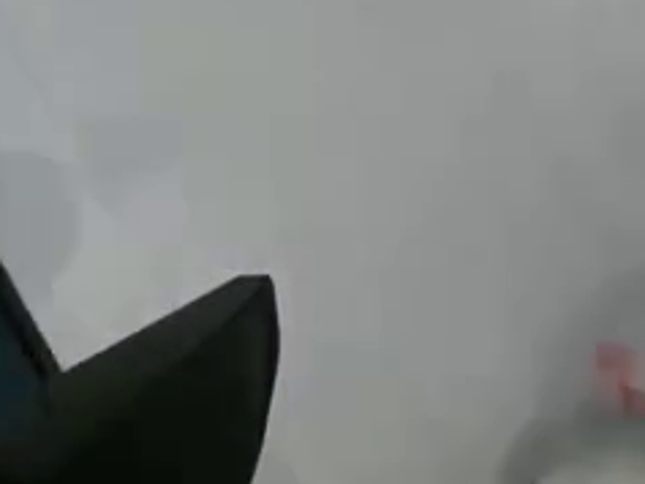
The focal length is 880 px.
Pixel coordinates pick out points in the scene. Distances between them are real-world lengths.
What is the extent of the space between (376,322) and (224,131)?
0.098 m

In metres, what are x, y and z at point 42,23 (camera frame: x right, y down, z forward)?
(-0.117, -0.094, 0.396)

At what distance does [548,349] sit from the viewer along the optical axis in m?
0.322

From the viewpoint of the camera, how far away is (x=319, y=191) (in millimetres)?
351

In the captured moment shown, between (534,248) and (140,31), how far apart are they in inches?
7.28

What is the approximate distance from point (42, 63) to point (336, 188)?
146 mm

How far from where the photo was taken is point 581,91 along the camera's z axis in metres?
0.297

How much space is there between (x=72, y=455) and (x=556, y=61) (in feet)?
0.868

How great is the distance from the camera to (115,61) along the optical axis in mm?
383

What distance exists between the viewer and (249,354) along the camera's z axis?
0.094m

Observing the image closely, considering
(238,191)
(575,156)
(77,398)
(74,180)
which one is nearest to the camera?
(77,398)

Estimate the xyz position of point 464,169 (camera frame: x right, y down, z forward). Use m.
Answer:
(0.053, -0.027, 0.323)

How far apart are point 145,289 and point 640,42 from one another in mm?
232

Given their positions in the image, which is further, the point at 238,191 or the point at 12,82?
the point at 12,82

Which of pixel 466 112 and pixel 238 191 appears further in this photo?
pixel 238 191

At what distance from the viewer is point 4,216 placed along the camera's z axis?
42.7 centimetres

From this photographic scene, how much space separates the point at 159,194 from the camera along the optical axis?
0.386m

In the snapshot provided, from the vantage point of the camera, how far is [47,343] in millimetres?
431

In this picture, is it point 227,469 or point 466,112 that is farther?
point 466,112

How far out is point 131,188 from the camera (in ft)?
1.285

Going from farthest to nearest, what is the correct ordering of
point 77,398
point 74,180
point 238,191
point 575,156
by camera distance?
point 74,180
point 238,191
point 575,156
point 77,398

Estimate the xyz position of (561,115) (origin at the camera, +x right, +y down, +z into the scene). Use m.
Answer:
(0.085, -0.045, 0.302)

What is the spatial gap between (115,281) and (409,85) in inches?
6.39
